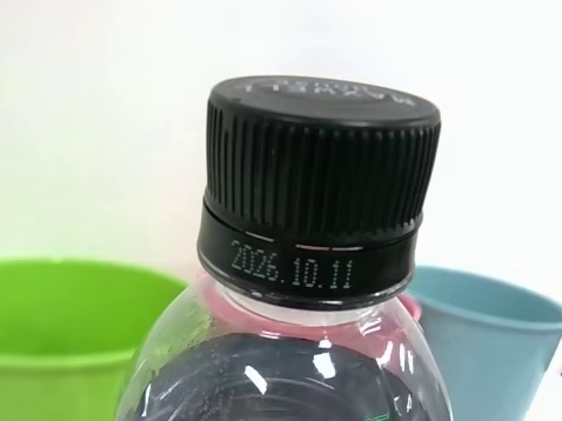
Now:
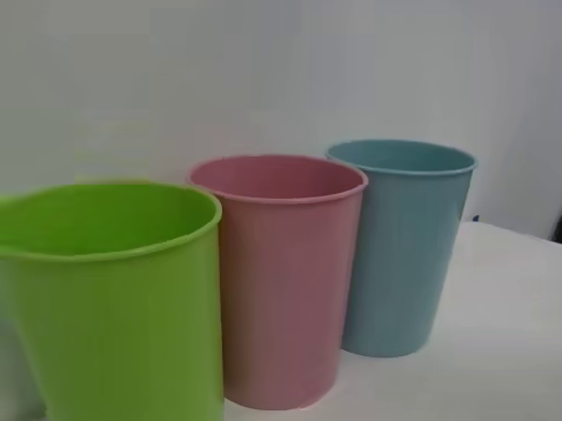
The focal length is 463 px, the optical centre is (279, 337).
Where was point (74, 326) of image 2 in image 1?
out of view
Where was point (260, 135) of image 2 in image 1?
hidden
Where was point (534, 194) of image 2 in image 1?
out of view
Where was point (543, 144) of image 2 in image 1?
out of view
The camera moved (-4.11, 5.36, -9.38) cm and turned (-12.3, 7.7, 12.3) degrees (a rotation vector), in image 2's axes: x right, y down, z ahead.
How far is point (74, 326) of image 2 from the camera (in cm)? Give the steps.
In image 1: out of view, so can't triangulate
Depth ≈ 29.2 cm
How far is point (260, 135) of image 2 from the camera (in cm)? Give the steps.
In image 1: hidden, so can't triangulate
Depth ≈ 50.3 cm
